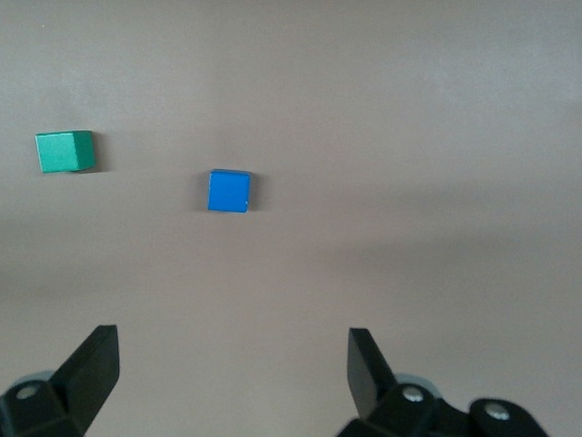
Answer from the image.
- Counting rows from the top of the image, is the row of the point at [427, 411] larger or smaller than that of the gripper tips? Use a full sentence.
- The row number is larger for the point at [427, 411].
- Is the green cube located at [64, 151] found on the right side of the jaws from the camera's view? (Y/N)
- N
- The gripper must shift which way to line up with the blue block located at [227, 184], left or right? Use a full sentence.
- With respect to the fingers, the blue block located at [227, 184] is located on the left.
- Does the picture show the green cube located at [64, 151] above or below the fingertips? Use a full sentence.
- The green cube located at [64, 151] appears above the fingertips in the picture.
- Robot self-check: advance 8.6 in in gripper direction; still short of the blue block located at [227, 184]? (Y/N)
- Y
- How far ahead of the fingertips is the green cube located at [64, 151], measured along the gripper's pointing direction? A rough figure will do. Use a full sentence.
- Along where the gripper points, the separation between its tips and the green cube located at [64, 151] is 13 in.
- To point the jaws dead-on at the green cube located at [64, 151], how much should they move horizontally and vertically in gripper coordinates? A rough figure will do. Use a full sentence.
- In the tool frame, pointing the fingers straight at the green cube located at [64, 151] calls for a shift of 9 in left and 3 in up.
